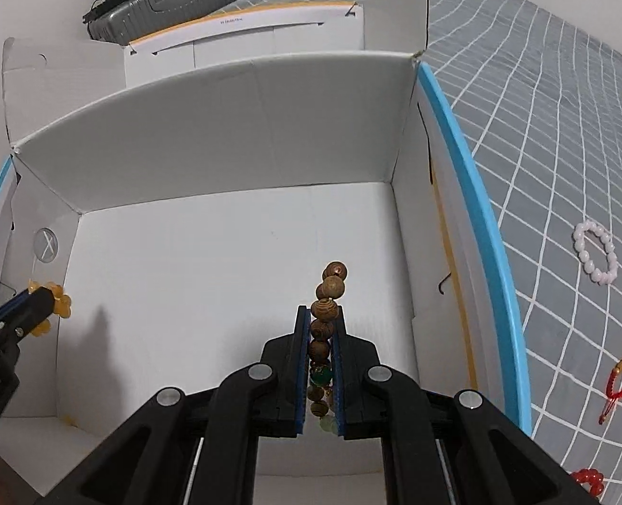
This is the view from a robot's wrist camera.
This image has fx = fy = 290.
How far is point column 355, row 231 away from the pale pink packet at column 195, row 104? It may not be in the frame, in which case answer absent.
absent
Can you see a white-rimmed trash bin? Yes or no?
no
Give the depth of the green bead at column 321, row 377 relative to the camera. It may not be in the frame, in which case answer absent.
Maybe 0.104 metres.
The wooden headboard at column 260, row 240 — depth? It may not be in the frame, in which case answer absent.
absent
